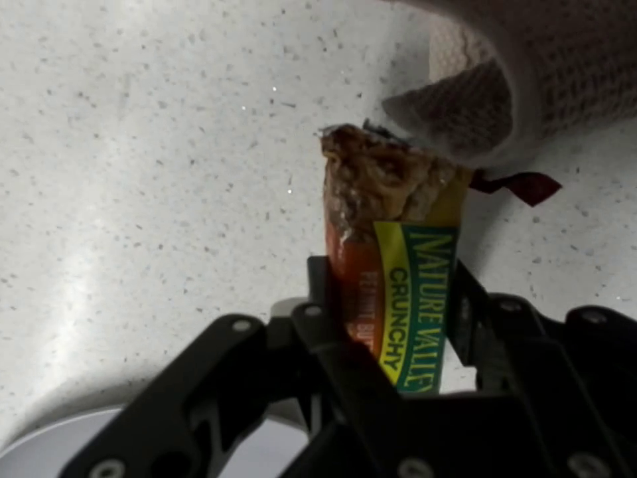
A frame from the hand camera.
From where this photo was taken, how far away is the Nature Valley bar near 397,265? 14.7 centimeters
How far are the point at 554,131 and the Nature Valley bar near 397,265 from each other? 5.9 centimeters
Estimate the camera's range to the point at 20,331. 22.0 centimeters
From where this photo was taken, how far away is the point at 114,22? 17.0 centimeters
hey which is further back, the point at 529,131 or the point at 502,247 the point at 502,247
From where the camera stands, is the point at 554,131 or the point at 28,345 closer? the point at 554,131
